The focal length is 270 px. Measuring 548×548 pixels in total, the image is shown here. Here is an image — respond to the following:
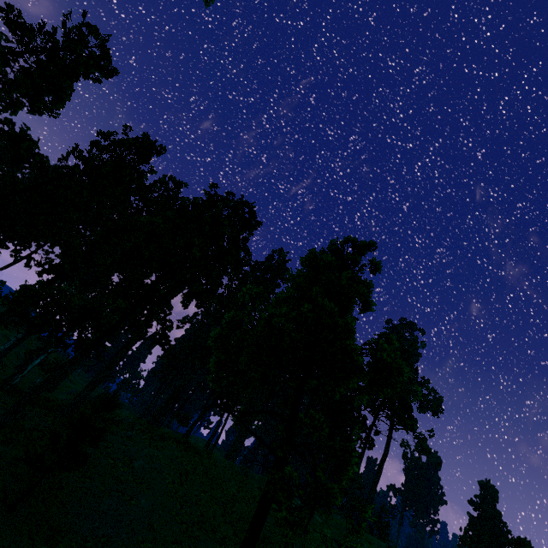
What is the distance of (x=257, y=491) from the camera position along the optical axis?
30.2 metres

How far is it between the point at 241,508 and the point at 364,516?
25643 mm

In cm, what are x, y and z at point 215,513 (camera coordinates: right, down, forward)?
(-502, 2050, 2347)

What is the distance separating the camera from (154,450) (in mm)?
24250

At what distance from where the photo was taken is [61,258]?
32812mm

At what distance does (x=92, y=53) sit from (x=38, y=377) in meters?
53.9

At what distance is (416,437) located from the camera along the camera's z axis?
6556 centimetres

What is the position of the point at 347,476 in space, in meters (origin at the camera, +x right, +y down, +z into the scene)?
(2.36, 6.54, 8.84)

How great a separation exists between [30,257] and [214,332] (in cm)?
5369

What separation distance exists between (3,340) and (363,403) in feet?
234

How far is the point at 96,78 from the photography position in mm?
34594

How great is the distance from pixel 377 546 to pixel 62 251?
1972 inches

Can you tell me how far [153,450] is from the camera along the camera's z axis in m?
24.2

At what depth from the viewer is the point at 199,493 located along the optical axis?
78.0 ft

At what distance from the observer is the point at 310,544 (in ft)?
88.4

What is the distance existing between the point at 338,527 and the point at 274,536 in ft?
33.6

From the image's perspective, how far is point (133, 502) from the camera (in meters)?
18.9

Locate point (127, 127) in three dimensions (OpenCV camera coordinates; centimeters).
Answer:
(-1767, -1767, 3297)
